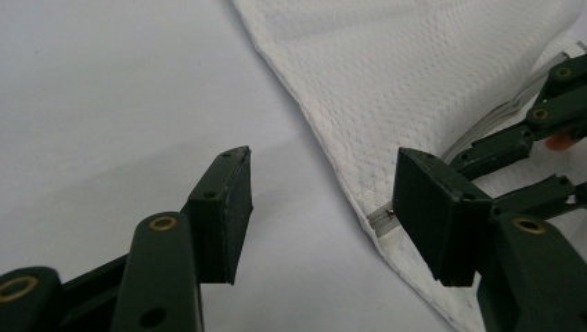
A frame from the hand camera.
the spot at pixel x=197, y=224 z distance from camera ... 0.073 m
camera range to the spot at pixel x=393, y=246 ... 0.147 m
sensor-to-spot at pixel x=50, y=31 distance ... 0.138 m
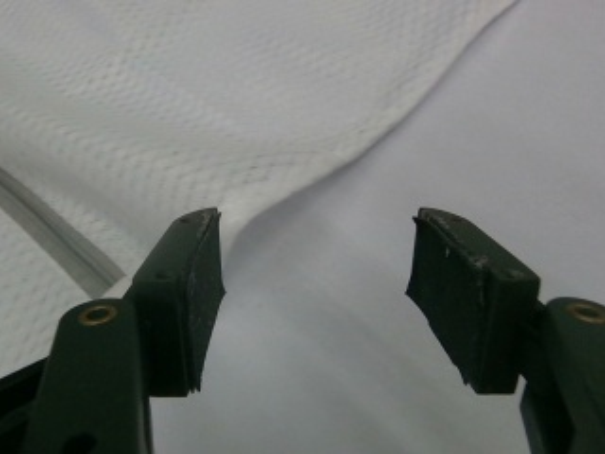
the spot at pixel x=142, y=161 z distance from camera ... 0.158 m
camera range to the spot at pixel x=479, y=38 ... 0.218 m
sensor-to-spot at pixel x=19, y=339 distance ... 0.154 m
